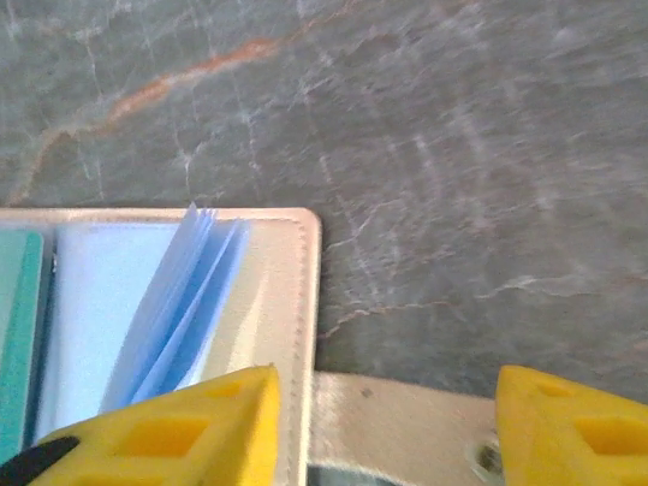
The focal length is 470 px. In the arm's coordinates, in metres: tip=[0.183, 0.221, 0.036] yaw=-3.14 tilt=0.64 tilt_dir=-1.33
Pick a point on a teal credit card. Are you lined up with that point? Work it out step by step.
Teal credit card: pixel (24, 267)
Going straight down, the gripper lands at: (407, 369)
Gap right in the picture: about -0.105 m
Gap up in the picture: about 0.025 m
Picture right, in the arm's axes = (cos(yaw), sin(yaw)) = (cos(-3.14), sin(-3.14)) = (-1.000, -0.002)
Picture up, in the arm's axes = (-sin(yaw), cos(yaw)) = (0.002, -1.000)
Move = gap right * picture right + gap up * picture up = -0.105 * (-1.000, -0.002) + 0.025 * (0.002, -1.000) = (0.105, -0.025) m
New position = tip + move = (0.183, 0.221) + (0.105, -0.025) = (0.288, 0.196) m
Distance to move = sqrt(0.105^2 + (-0.025)^2) = 0.108 m
Lined up (within 0.02 m)? 0.108 >= 0.02, so no
